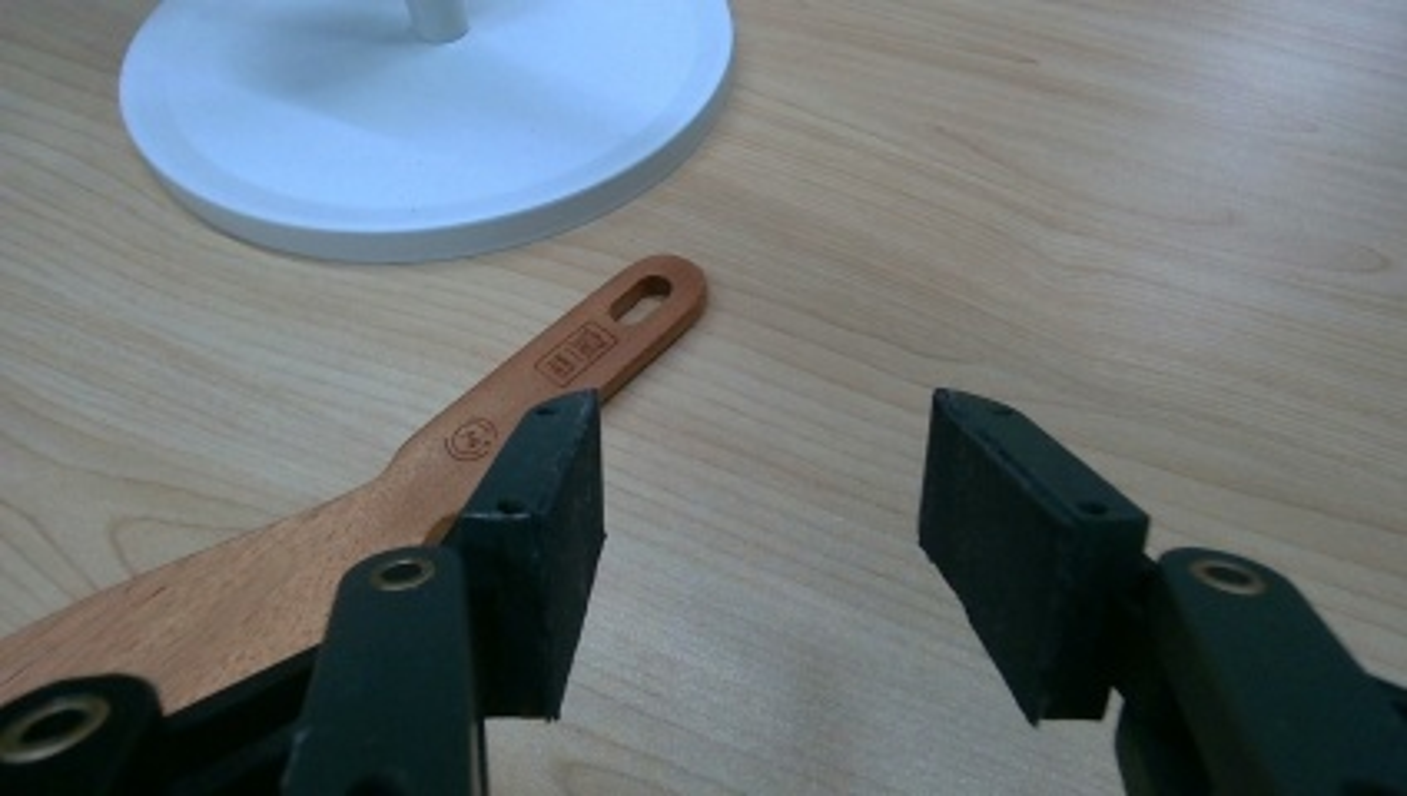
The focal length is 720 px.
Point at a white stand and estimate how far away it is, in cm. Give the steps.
Pixel: (363, 144)
Edges: (131, 131), (705, 131)
Size in pixels = 705 − 131 = 574 px
True size ≈ 17.9 cm
Distance = focal length × true size ÷ size in pixels = 720 × 17.9 ÷ 574 = 22.5 cm
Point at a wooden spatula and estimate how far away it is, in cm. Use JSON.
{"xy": [220, 611], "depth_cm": 14.5}
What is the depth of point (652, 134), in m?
0.225
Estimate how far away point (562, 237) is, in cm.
21.5
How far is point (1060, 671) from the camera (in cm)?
7.3
